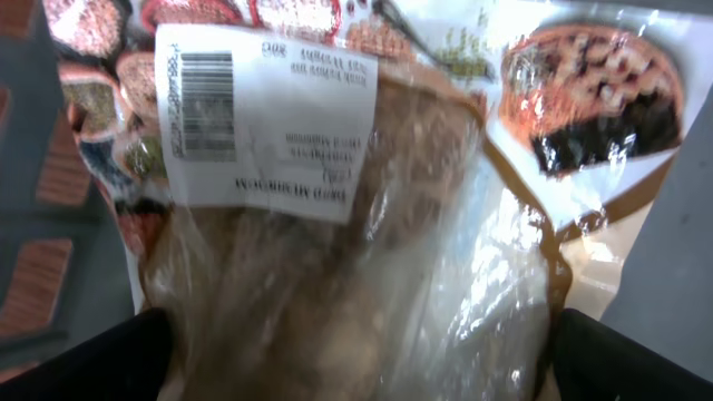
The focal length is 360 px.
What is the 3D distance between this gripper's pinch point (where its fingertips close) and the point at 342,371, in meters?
0.016

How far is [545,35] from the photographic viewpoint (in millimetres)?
84

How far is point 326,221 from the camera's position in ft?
0.277

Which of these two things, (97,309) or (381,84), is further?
(97,309)

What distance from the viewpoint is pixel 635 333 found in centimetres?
9.4

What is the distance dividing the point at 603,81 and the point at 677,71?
0.050 ft

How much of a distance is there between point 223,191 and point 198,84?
24 millimetres

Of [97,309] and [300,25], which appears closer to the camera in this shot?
[300,25]

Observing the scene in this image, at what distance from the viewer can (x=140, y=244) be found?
0.088m

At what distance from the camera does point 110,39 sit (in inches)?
3.18

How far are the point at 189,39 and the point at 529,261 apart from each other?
93 millimetres

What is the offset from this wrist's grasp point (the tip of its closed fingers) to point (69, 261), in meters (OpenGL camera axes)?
(-0.083, 0.017, -0.008)

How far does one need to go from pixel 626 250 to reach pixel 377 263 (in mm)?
63

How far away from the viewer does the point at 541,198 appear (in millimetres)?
87

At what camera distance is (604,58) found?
0.083 m

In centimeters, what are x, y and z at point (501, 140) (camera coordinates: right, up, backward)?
(3.5, 1.5, -8.7)

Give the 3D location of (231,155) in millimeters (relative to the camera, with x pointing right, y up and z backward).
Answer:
(-29, 11, -82)

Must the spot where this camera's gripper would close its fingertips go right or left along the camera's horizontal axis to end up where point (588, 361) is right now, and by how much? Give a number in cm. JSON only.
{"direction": "right", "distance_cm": 5.0}

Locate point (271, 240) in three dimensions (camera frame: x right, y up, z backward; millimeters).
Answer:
(-20, -9, -85)

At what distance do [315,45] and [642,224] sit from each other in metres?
0.091

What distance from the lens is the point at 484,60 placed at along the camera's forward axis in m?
0.086

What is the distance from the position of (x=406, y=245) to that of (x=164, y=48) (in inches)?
2.76

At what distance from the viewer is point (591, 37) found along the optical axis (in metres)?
0.083
